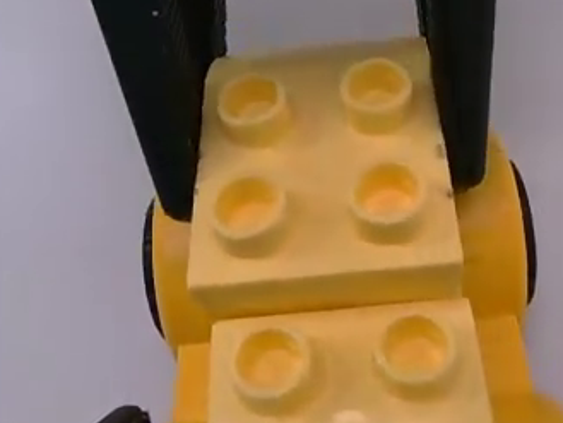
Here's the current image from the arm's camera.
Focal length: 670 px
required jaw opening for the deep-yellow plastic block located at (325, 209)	31 millimetres
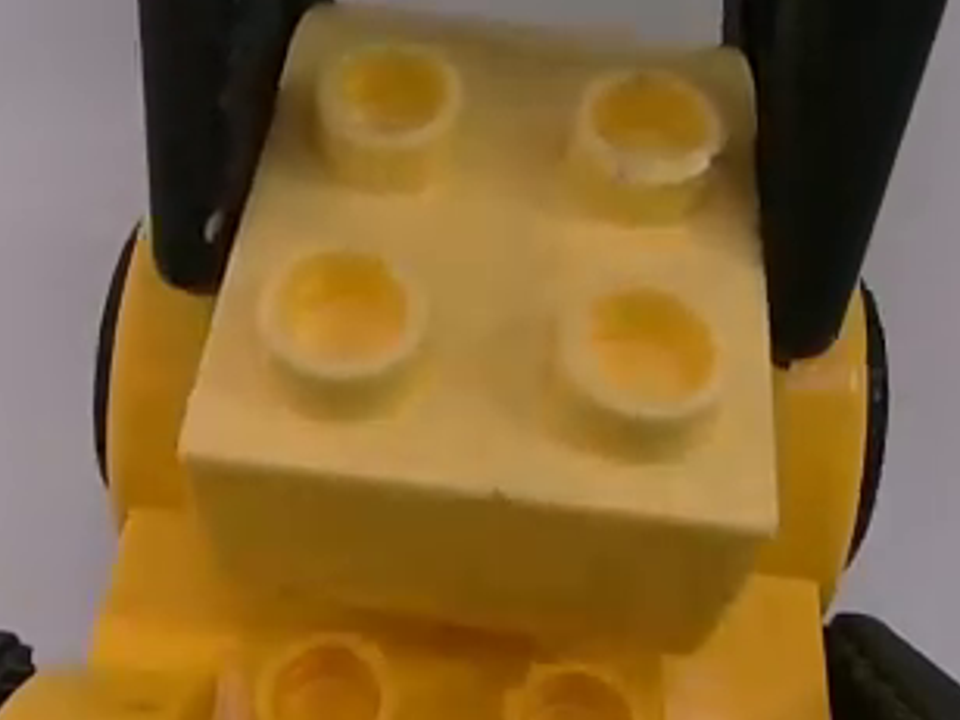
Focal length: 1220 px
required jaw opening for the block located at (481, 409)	31 millimetres
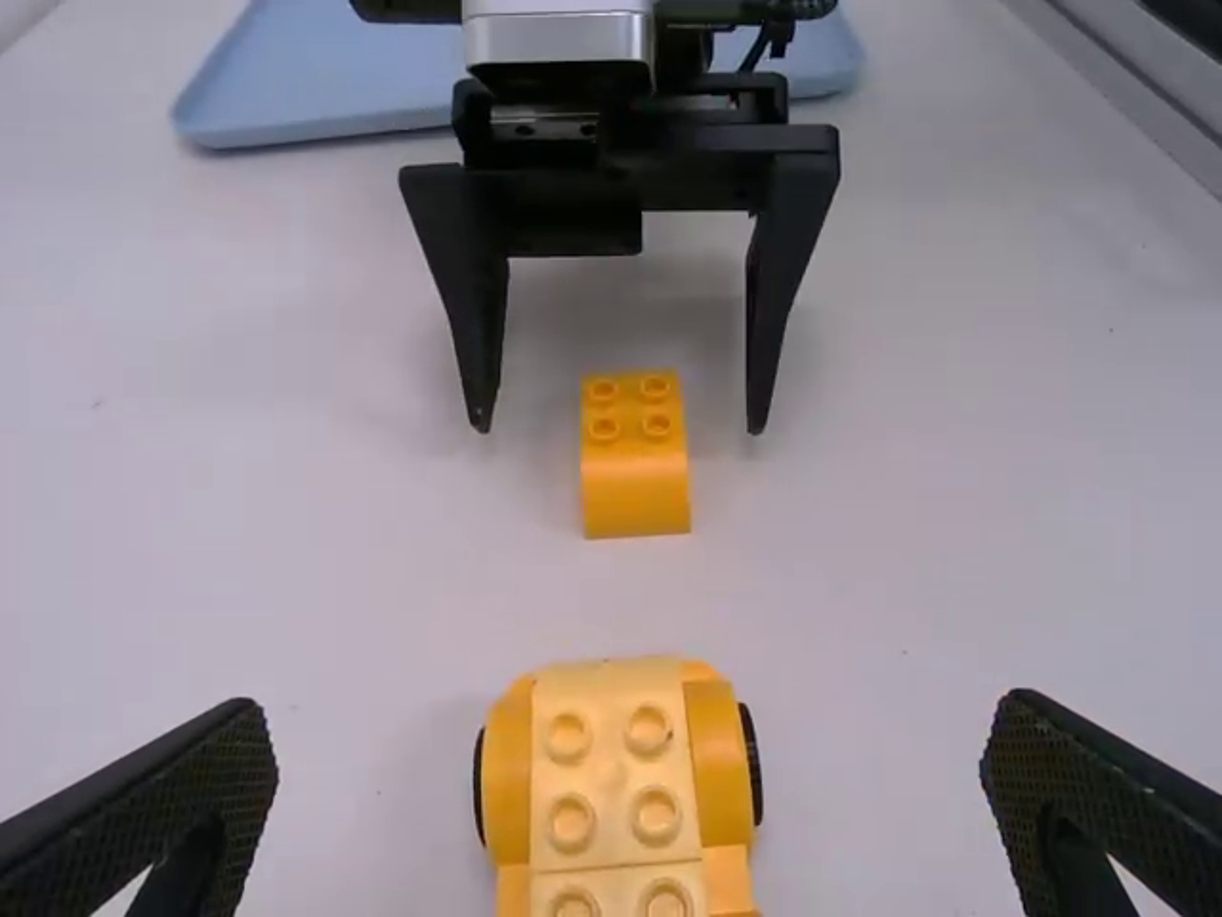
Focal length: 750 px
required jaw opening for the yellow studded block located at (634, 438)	30 millimetres
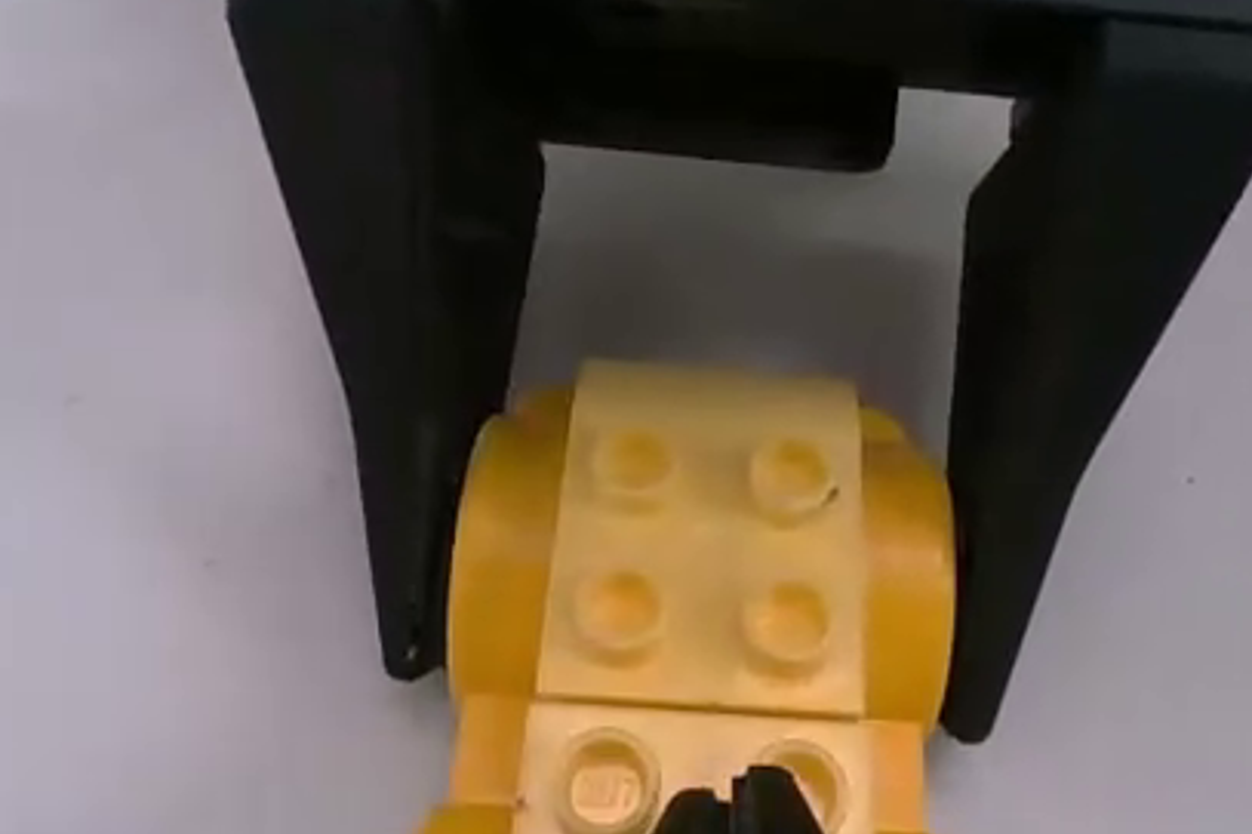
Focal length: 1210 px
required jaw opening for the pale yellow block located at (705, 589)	31 millimetres
